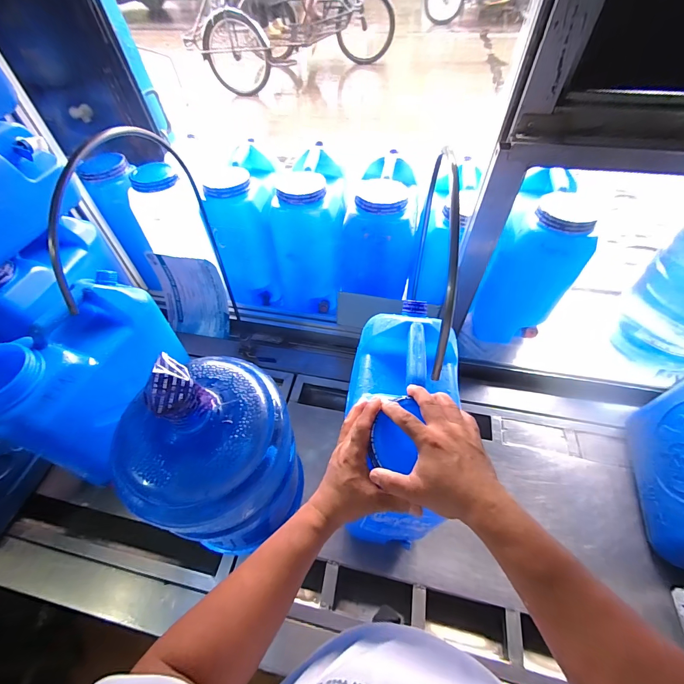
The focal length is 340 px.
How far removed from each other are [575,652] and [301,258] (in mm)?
859

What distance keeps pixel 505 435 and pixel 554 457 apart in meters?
0.122

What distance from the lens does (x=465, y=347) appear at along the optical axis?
1.071 meters

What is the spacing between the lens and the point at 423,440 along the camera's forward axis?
38.4 cm

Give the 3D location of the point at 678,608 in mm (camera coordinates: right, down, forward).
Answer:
(636, 501, 686)

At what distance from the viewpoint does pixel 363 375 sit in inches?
22.75

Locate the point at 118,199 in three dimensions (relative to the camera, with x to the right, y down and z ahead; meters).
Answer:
(-0.639, -0.411, 0.943)

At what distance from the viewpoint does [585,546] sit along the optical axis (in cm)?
75.5

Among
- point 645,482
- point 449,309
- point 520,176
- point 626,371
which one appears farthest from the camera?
point 626,371

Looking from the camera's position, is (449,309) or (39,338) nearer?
(449,309)

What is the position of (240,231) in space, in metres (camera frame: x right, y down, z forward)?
(-0.285, -0.313, 0.940)

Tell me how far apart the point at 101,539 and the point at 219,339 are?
1.843 ft

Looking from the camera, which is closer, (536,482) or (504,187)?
(504,187)

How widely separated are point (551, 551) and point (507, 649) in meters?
0.519

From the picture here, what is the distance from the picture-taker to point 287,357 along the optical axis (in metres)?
1.023

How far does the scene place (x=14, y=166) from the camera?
0.620 m

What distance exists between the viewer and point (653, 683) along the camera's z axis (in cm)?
25.6

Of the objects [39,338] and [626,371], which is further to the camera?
[626,371]

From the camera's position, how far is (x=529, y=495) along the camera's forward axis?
0.824 metres

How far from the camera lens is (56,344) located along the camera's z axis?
0.580 m

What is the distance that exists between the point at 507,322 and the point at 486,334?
0.070 meters

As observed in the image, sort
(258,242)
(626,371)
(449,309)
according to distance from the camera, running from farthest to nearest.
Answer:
(626,371) > (258,242) > (449,309)

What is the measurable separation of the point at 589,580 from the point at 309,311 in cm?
89.8
